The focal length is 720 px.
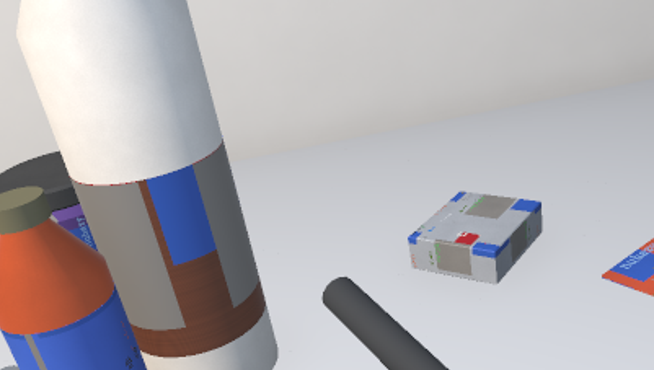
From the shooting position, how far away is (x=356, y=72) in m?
0.844

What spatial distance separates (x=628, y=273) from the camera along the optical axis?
503mm

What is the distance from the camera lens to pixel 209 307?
0.431 meters

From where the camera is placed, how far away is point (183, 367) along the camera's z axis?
1.452 feet

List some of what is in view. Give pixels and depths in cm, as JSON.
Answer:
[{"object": "box", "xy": [477, 237], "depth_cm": 53.5}, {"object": "bottle", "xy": [67, 323], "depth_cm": 39.0}]

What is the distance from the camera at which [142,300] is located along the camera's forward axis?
0.427 meters

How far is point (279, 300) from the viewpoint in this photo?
0.557 metres

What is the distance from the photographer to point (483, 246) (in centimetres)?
51.9
